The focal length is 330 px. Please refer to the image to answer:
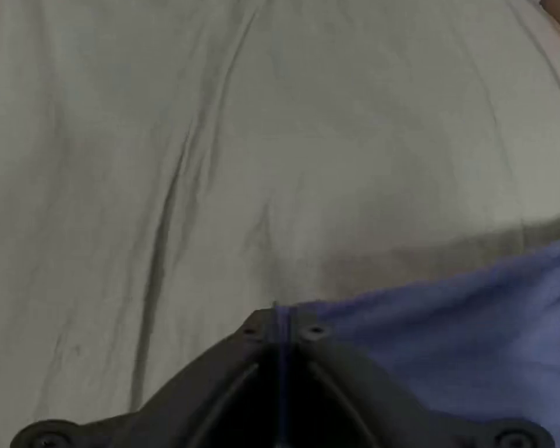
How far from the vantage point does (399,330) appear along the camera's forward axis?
0.19 metres

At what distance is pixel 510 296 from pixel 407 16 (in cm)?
34.2

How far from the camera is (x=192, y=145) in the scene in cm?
21.1

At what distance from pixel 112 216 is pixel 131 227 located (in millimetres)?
15

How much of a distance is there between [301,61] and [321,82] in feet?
0.09

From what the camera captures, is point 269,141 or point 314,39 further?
point 314,39

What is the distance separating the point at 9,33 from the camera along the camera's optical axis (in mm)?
221

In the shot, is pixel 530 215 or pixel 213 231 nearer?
pixel 213 231

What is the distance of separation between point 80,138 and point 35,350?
0.461 ft

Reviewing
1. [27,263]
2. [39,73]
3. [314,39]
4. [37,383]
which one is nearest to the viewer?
[37,383]

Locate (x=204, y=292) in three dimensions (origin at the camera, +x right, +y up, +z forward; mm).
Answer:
(-42, -39, 178)

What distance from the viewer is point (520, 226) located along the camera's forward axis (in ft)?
0.79

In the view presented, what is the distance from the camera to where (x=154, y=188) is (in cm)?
19.5

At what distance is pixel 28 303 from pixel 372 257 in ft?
0.69

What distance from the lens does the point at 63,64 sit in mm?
218

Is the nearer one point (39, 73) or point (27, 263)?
point (27, 263)

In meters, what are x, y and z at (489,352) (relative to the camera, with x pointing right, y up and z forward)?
(0.157, -0.103, 0.210)

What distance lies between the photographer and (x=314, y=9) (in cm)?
30.3

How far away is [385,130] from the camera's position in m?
0.25

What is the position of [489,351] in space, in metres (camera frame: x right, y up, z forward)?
(0.157, -0.102, 0.210)

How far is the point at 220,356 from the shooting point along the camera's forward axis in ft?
0.28

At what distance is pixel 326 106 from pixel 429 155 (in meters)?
0.09

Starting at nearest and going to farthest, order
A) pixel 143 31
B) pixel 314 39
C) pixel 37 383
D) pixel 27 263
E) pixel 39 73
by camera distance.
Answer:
1. pixel 37 383
2. pixel 27 263
3. pixel 39 73
4. pixel 143 31
5. pixel 314 39
